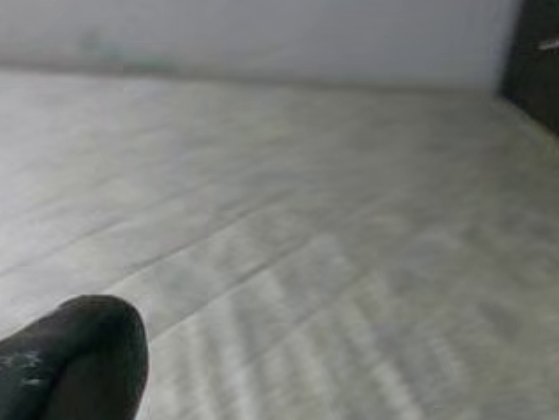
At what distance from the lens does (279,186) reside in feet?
3.364

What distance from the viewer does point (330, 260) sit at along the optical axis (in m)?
0.864

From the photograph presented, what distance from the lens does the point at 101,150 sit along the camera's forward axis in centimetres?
106.0

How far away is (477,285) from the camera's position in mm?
853

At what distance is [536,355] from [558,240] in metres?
0.291

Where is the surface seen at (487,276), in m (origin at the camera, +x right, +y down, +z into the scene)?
(0.260, 0.083, 0.873)

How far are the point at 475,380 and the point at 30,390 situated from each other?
676 millimetres

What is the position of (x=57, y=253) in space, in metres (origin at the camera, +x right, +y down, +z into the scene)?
(-0.247, 0.050, 0.810)

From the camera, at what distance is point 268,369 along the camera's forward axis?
670mm

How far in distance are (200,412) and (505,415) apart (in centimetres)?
28.6

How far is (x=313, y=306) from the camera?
772 mm

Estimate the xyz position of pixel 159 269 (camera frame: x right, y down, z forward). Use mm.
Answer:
(-134, 68, 806)

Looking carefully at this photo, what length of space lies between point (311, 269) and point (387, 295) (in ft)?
0.313

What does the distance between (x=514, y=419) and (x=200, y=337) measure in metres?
0.314

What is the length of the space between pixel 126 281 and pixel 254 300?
14.0 centimetres

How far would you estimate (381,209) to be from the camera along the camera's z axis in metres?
1.001

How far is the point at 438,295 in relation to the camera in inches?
32.27

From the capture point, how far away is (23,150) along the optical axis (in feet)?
3.374
